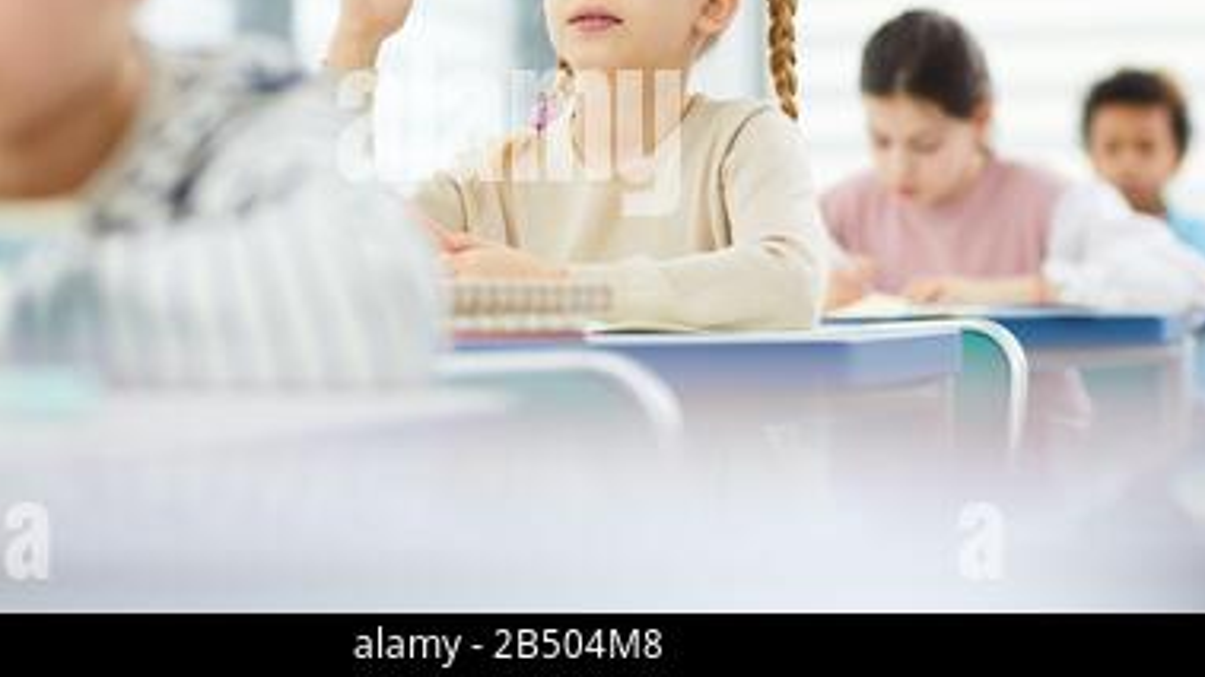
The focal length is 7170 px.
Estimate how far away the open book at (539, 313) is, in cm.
429.5
